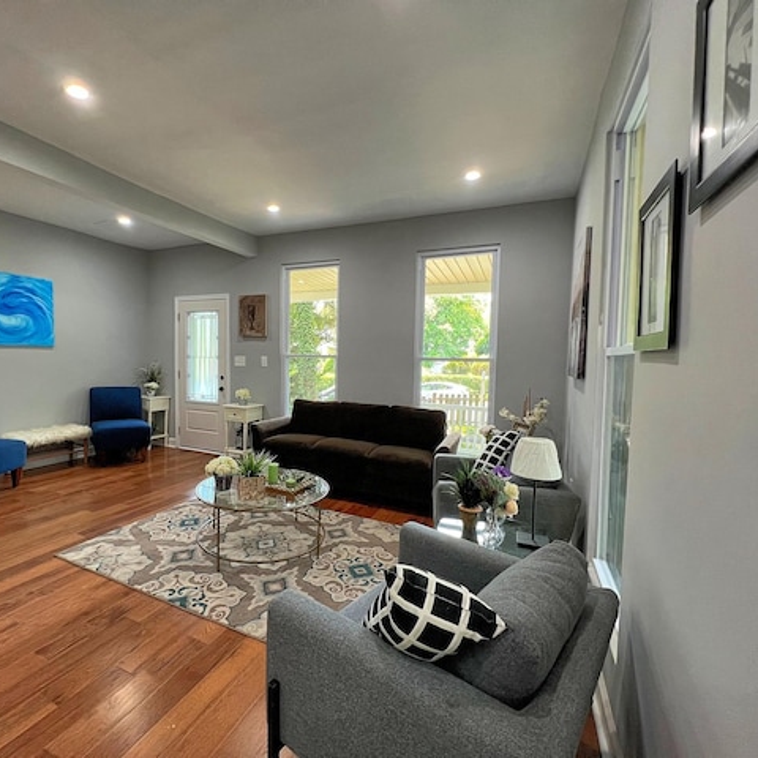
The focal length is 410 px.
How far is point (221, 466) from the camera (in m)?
2.699
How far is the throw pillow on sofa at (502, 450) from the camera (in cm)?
258.4
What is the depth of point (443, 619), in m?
0.944
